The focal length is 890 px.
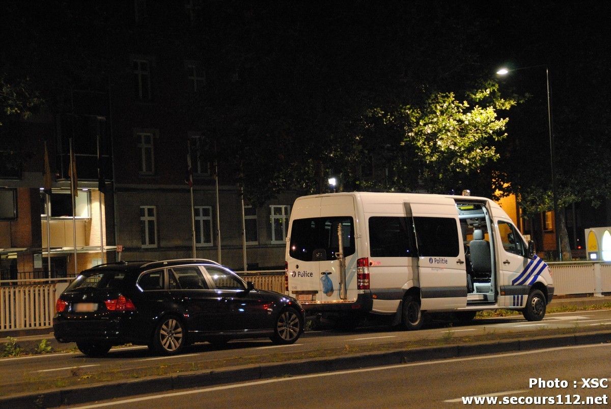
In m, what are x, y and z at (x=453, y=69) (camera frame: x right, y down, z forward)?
(4.85, -4.41, 29.03)

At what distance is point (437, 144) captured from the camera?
29641mm

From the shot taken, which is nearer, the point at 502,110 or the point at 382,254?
the point at 382,254

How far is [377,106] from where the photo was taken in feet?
89.4

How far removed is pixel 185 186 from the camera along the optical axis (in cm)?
4294

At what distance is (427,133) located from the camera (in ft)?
97.0

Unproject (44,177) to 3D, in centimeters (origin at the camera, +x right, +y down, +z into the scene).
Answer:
(-1087, -112, 3694)

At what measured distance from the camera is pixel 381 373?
11.1m

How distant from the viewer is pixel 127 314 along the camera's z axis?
13.7m

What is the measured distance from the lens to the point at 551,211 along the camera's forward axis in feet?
190

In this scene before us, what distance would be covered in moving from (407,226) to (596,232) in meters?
18.8

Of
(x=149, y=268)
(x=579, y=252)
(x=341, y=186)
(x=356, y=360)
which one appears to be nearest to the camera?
(x=356, y=360)

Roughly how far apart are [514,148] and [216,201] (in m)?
14.9

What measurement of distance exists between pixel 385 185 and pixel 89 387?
73.8 feet

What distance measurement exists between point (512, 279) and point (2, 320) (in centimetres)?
1136

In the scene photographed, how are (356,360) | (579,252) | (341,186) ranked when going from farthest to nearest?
(579,252)
(341,186)
(356,360)

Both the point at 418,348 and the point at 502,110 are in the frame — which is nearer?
the point at 418,348

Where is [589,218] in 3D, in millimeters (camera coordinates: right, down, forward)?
(17975, 869, 56156)

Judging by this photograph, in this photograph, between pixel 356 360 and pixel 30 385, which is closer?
pixel 30 385

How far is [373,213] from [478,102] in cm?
1672

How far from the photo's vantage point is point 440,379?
10.4m

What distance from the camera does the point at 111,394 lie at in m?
9.64

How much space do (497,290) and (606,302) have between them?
7000 mm
